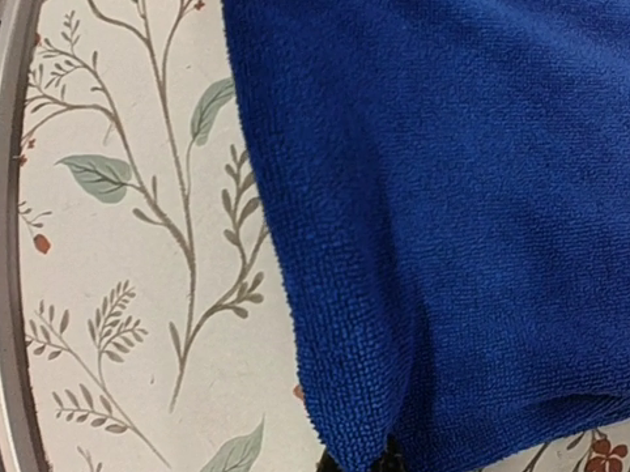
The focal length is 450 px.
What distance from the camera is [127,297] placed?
0.129m

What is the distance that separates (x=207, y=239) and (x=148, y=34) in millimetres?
78

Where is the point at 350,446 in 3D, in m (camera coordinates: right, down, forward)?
(0.006, 0.040, 0.078)

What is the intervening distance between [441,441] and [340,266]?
0.056 meters

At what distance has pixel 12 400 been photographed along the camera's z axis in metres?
0.132

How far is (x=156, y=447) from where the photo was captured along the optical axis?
0.401ft

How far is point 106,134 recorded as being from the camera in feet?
0.450

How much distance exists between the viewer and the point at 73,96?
0.142m

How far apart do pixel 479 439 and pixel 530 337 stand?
0.030m

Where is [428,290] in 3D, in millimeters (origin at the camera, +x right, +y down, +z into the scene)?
(28, 14, 106)

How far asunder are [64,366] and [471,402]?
0.414 ft

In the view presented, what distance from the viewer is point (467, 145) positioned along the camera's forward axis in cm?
11.1

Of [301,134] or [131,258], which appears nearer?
[301,134]

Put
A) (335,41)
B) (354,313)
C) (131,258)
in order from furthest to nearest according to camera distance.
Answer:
(131,258), (335,41), (354,313)

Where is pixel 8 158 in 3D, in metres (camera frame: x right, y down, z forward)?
(-0.119, -0.028, 0.143)

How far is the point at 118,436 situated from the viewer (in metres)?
0.124

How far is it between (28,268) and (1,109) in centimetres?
6.8

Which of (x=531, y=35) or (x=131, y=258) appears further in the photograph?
(x=131, y=258)

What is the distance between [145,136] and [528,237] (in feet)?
0.388

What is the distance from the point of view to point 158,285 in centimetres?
12.8

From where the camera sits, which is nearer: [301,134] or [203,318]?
[301,134]

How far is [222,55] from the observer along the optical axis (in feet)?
0.440

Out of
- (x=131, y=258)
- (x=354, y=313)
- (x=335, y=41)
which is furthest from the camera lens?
(x=131, y=258)
